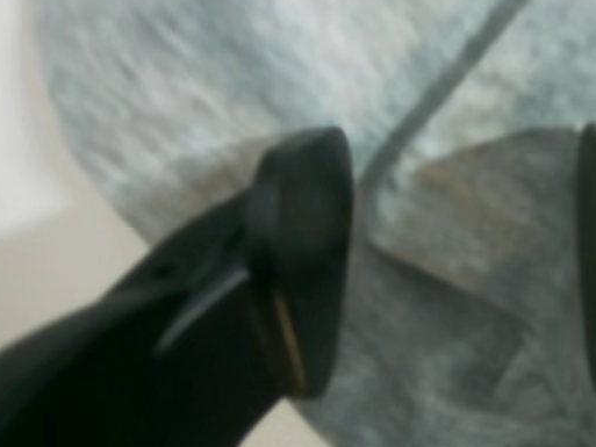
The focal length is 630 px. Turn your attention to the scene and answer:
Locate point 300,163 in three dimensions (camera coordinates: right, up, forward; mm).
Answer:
(1, 9, 98)

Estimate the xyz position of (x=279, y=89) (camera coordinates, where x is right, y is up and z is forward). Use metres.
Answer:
(-0.003, 0.025, 0.121)

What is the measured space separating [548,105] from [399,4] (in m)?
0.032

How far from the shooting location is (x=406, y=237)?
117mm

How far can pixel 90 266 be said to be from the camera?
164 millimetres

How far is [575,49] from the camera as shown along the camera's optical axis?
0.102 m

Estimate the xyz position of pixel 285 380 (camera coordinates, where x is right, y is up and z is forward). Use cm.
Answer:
(-0.1, -2.4, 10.0)

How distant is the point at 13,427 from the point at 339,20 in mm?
78

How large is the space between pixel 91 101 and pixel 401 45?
0.191 ft

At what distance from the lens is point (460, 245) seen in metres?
0.113

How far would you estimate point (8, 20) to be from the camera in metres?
0.137

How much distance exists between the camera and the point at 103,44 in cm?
12.5

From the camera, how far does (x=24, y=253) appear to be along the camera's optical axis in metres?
0.169

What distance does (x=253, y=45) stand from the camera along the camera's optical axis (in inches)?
4.64

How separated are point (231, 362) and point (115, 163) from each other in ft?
0.192

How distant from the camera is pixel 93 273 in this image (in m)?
0.166

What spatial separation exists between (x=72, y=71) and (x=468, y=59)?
0.236 ft

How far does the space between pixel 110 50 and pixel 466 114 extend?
0.211ft
